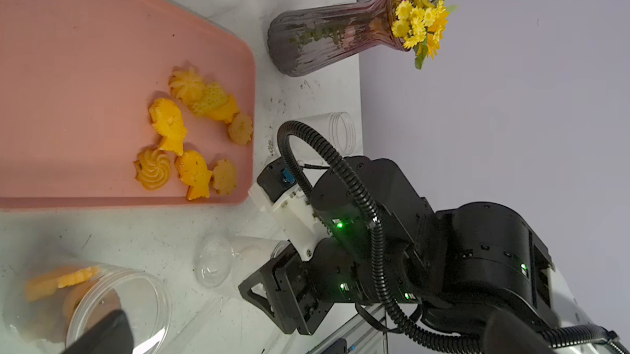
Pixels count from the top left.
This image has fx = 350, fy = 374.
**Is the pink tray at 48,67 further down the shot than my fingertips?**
No.

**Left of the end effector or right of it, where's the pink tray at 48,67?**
Left.

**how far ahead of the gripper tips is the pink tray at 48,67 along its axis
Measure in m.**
Around 0.241 m.

